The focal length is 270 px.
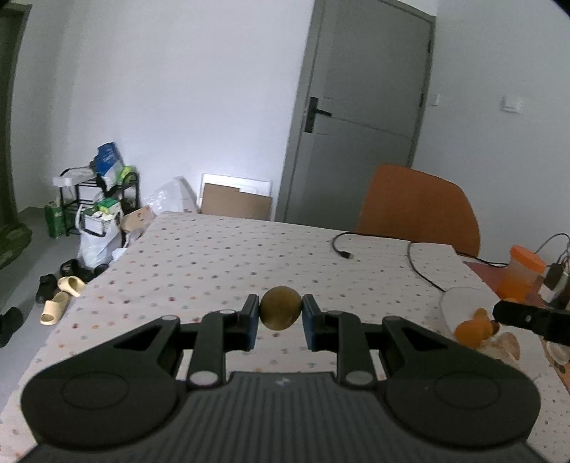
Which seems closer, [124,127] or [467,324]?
[467,324]

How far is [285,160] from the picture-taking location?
5.362 feet

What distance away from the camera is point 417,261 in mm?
496

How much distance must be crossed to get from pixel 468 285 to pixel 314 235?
0.35 m

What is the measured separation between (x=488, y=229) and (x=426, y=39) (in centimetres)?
140.8

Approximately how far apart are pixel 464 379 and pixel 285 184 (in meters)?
1.70

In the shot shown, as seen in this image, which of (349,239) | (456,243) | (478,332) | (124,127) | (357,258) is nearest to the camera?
(478,332)

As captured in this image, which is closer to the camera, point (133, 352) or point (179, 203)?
point (133, 352)

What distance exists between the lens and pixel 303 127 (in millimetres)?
1554

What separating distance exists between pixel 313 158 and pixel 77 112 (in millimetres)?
1797

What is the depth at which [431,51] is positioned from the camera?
1305 mm

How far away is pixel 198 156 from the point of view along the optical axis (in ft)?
5.27

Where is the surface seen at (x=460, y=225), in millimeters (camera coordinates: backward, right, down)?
(-749, 593, -45)

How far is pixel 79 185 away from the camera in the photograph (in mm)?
1549

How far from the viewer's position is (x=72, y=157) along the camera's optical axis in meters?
1.50

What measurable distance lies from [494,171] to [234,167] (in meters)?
1.49

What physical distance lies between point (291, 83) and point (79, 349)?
1672 millimetres

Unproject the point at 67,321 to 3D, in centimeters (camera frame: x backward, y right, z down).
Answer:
(-20.9, -23.9, 9.2)

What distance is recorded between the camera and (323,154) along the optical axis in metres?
1.63

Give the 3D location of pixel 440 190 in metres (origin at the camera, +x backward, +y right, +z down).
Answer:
(-0.771, 0.526, -0.163)

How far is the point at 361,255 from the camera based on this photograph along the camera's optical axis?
1.584ft

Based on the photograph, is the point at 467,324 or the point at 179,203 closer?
the point at 467,324

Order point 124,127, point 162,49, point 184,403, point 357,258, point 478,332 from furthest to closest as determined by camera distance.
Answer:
point 124,127 > point 162,49 > point 357,258 > point 478,332 > point 184,403
